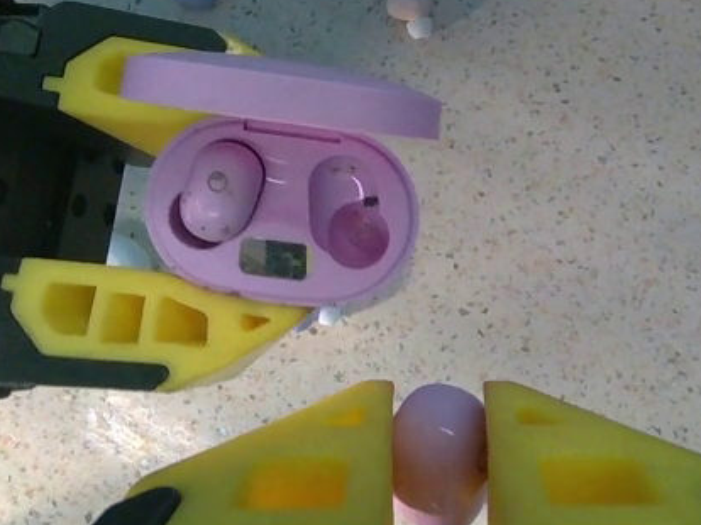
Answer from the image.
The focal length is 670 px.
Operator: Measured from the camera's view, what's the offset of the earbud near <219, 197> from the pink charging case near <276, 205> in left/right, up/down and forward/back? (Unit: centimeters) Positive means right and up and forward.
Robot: (-1.0, 0.2, -0.8)
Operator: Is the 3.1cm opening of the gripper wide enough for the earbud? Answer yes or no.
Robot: Yes.
